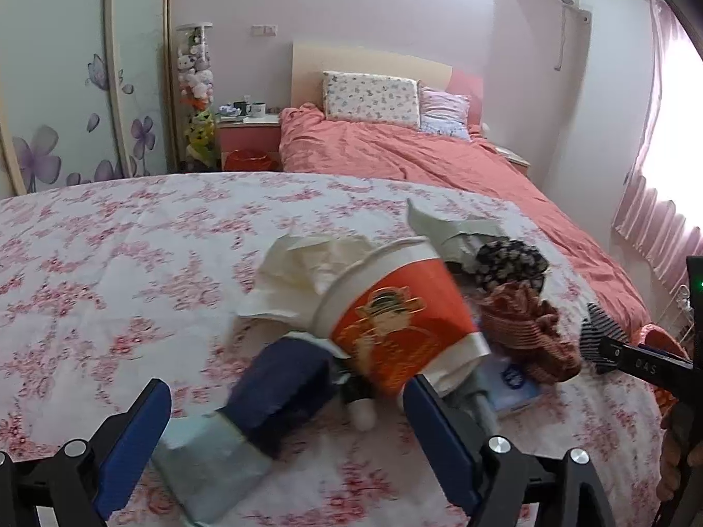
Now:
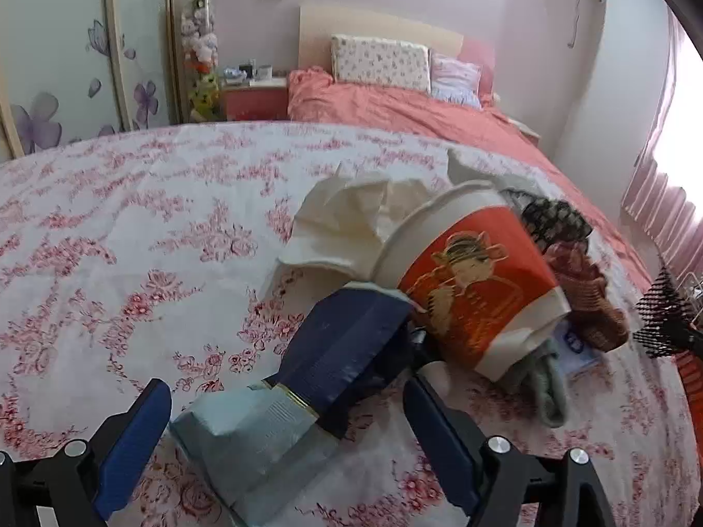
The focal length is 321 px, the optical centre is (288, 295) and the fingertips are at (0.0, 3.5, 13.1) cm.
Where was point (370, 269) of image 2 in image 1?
[310, 320]
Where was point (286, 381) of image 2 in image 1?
[226, 412]
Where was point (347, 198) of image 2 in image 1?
[293, 258]
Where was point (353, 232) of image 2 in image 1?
[303, 286]
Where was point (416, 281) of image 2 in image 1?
[343, 331]
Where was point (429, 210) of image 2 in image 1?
[359, 268]
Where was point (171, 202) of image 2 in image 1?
[154, 254]
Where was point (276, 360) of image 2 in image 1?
[227, 394]
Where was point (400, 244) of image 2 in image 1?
[332, 299]
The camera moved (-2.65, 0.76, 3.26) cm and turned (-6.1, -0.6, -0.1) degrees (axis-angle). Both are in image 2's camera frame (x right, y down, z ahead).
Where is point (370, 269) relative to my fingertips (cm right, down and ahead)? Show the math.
In image 1: (310, 320)
Lens distortion: small
Corrected for the turn = (310, 320) rotated by (6.1, 0.6, 0.1) degrees = (313, 286)
Parallax in x = 313 - 370 = -57 px
Pixels from centre = 313 - 288 = 25 px
Depth = (focal length × move right - pixels from centre × move ahead) / parallax = (321 × (-2.65) - 25 × 3.26) / (-57) = (-850.65 - 81.5) / (-57) = -932.15 / (-57) = 16.4 cm
Right of the camera = (x - centre x) × depth / focal length = (370 - 288) × 16.4 / 321 = 4.2 cm
Down from the camera = (y - centre y) × depth / focal length = (269 - 295) × 16.4 / 321 = -1.3 cm
From the fingertips = (right, down, depth) - fingertips = (4.2, -1.3, 16.4) - (0.0, 3.5, 13.1) = (4.2, -4.8, 3.3) cm
Would the fingertips close on that exact spot? no
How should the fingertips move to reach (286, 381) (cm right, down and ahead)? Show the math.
In image 1: (226, 412)
Lens distortion: too large to triangulate
Depth ≈ 10.7 cm
Right of the camera = (x - centre x) × depth / focal length = (286 - 288) × 10.7 / 321 = -0.1 cm
Down from the camera = (y - centre y) × depth / focal length = (381 - 295) × 10.7 / 321 = 2.9 cm
From the fingertips = (right, down, depth) - fingertips = (-0.1, 2.9, 10.7) - (0.0, 3.5, 13.1) = (-0.1, -0.6, -2.4) cm
Would the fingertips close on that exact spot? maybe
